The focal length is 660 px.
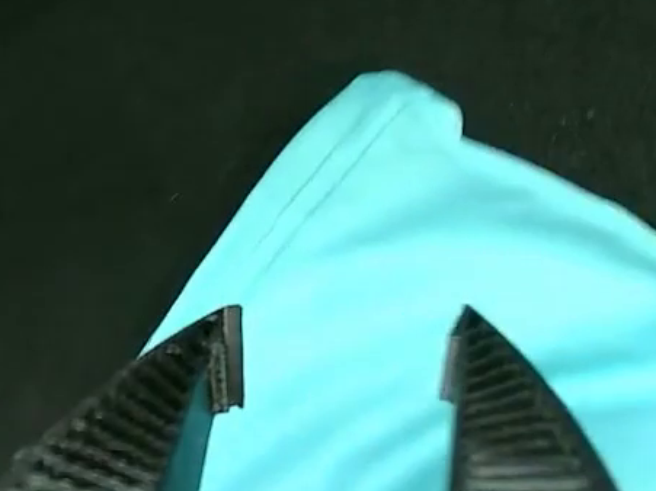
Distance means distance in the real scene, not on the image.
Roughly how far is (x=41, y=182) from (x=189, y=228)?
0.144 ft

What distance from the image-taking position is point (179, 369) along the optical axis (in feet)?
0.366

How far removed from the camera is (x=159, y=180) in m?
0.184

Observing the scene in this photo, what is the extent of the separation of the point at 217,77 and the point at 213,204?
3.5 centimetres

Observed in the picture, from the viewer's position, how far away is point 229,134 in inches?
7.19

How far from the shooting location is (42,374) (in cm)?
19.3

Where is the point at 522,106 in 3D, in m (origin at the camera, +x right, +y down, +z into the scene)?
(0.053, -0.038, 0.183)

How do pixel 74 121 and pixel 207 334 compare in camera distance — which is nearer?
pixel 207 334

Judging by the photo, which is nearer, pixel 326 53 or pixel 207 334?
pixel 207 334

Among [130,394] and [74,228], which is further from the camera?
[74,228]

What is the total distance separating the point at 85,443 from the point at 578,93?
0.152m

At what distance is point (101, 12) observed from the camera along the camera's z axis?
7.07 inches

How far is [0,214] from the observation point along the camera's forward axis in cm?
18.5

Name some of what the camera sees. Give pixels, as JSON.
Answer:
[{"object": "teal shirt", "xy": [426, 247]}]

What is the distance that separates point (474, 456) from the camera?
94mm

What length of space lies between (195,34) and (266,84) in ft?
0.078

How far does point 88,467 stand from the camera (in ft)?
0.290

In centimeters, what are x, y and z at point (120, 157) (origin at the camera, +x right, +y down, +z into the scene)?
(-5.8, -2.5, 18.3)
